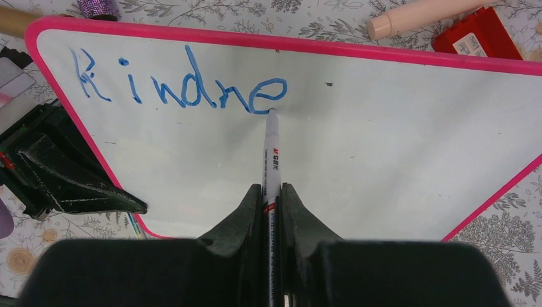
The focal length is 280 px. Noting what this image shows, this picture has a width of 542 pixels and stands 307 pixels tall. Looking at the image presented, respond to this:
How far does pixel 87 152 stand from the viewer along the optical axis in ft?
0.857

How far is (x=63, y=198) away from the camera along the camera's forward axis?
26.8 centimetres

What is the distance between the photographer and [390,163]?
214mm

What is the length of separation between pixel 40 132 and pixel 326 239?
0.871 ft

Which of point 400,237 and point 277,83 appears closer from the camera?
point 277,83

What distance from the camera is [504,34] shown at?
13.12 inches

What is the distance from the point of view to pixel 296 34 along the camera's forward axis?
36.3cm

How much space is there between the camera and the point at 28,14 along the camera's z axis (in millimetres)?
330

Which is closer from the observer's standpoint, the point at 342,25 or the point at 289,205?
the point at 289,205

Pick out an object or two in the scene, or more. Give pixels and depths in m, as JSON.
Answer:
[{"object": "whiteboard", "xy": [383, 147], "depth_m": 0.202}, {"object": "white marker", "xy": [271, 150], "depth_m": 0.143}]

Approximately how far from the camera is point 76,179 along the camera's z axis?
249 millimetres

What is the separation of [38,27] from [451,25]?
0.434 metres

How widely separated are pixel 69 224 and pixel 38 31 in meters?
0.318

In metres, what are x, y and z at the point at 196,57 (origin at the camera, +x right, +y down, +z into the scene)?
(-0.045, -0.058, 0.161)

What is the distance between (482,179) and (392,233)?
0.345 feet

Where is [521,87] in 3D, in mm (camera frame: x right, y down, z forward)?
(142, -40, 157)

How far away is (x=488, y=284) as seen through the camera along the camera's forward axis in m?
0.030

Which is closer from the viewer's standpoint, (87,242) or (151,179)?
(87,242)
